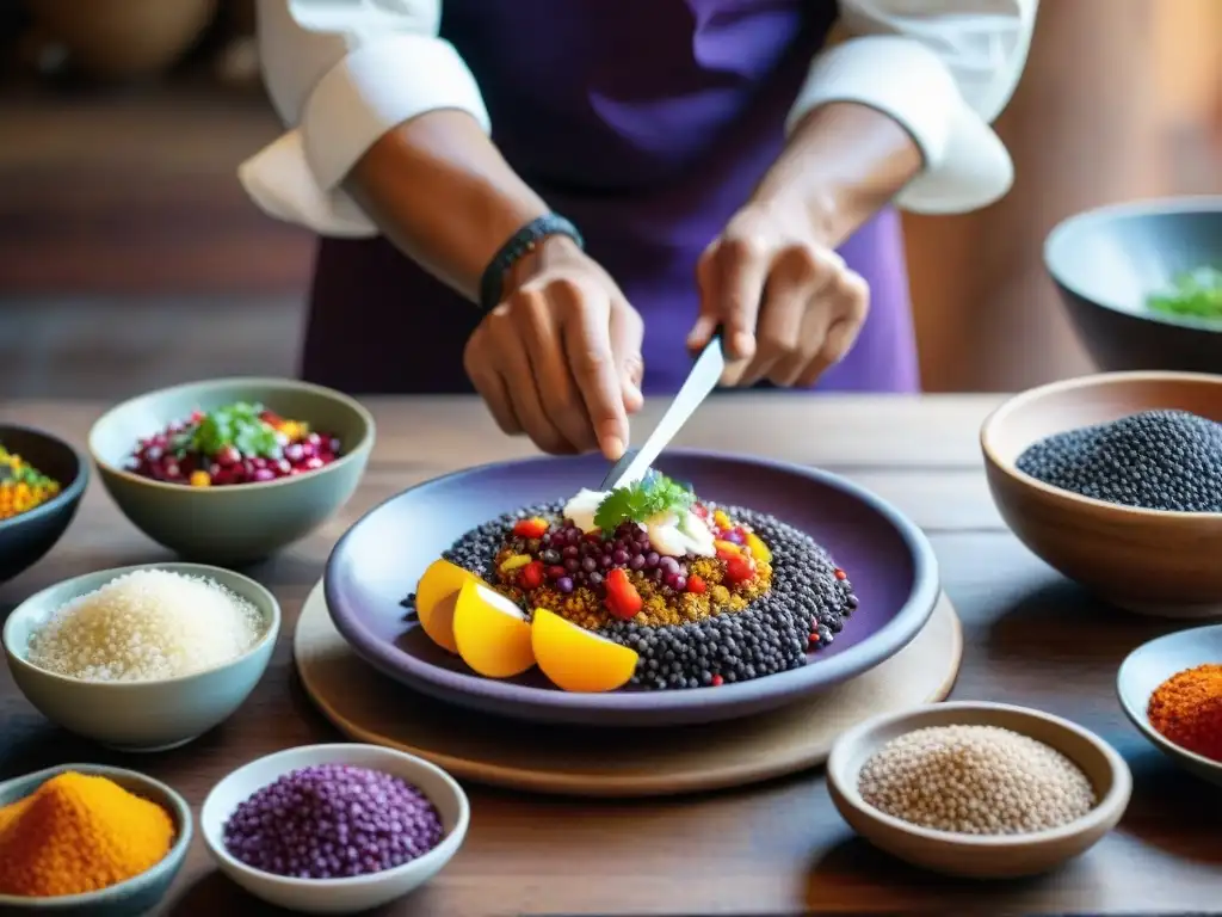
What length does the mango slice @ column 578, row 656 have (cm)? Answer in JSON. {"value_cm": 4.8}
What length does the small terracotta bowl @ column 981, row 845 have (cm)? Answer in JSON. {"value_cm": 12.1}
What length does the bowl of colorful salad @ column 232, row 463 have (cm)? Answer in JSON. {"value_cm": 14.1}
What length does the bowl of white quinoa @ column 979, row 787 have (cm)? Answer in JSON. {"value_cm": 12.3}
Not the length, the width: how wide is the mango slice @ column 578, row 656 (cm)? Answer in JSON. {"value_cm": 2.9}
How far off is the bowl of white quinoa @ column 979, row 787 from whoever took this picture (cm)? Answer in JSON. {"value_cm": 100.0}
Which is the more faraway one, the mango slice @ column 578, row 656 or the bowl of colorful salad @ column 232, row 463? Answer in JSON. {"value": "bowl of colorful salad"}
